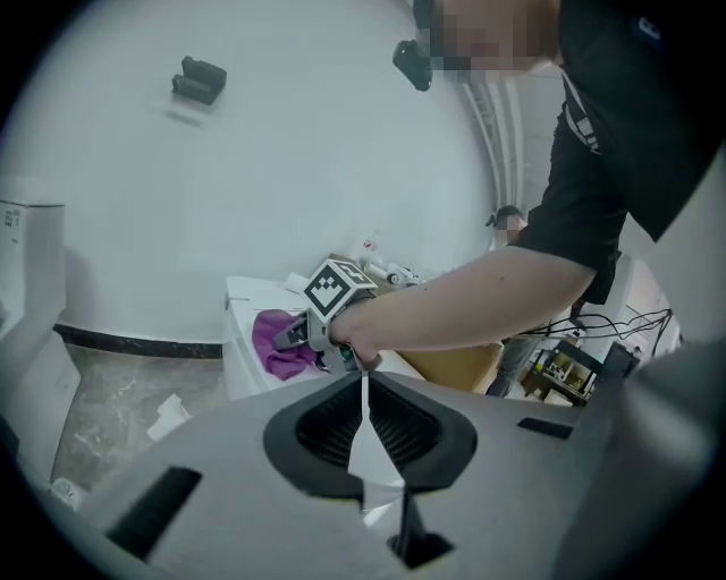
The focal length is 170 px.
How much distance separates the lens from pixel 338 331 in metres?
0.217

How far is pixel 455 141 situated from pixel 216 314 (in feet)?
6.712

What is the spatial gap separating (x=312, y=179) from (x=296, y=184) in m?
0.075

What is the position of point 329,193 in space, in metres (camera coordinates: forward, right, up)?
(0.721, -0.154, 0.447)

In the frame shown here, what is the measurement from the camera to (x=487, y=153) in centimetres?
146.3

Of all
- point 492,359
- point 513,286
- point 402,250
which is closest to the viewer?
point 513,286

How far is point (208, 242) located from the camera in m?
0.493

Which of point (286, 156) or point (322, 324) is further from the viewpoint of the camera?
point (286, 156)

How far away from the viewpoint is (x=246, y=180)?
0.491 metres

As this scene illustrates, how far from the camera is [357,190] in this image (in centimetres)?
80.3

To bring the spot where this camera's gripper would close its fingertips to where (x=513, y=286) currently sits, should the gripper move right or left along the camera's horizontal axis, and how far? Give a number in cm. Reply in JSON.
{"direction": "right", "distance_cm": 15.3}

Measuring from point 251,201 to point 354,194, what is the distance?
48.5 cm

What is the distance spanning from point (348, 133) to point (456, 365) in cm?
100.8

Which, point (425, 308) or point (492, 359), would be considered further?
point (492, 359)

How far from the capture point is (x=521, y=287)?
0.478ft

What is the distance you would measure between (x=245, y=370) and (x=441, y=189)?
1.632 m

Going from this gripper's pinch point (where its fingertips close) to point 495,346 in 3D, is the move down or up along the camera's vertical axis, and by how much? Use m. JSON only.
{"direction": "down", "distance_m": 0.085}

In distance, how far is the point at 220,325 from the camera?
0.639 metres

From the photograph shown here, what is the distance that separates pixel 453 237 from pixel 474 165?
0.856 meters

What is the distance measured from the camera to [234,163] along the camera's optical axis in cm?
43.4

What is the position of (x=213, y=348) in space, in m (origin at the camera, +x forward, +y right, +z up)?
(0.649, -0.718, -0.283)

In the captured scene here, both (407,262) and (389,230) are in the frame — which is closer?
(389,230)

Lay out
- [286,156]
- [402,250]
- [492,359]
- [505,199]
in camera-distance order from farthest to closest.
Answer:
[505,199], [402,250], [286,156], [492,359]

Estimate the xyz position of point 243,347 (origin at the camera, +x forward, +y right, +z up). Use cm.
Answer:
(28.1, -22.9, -11.0)

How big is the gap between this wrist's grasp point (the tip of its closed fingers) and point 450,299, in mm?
120

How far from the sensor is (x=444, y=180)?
3.947 feet

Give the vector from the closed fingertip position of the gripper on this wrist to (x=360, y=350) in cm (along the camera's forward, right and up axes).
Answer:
(10.9, -1.2, -2.7)
